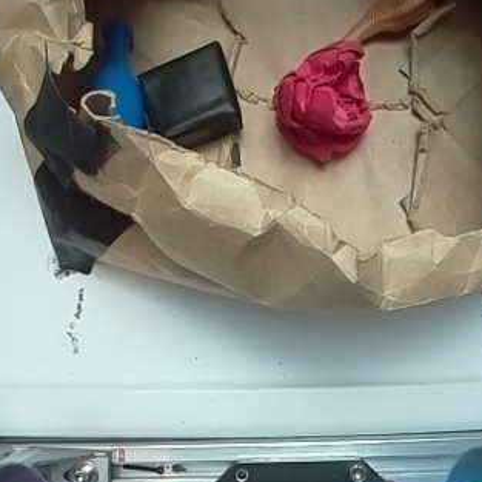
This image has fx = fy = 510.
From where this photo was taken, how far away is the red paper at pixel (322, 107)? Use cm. 24.7
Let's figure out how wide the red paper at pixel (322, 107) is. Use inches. 1.9
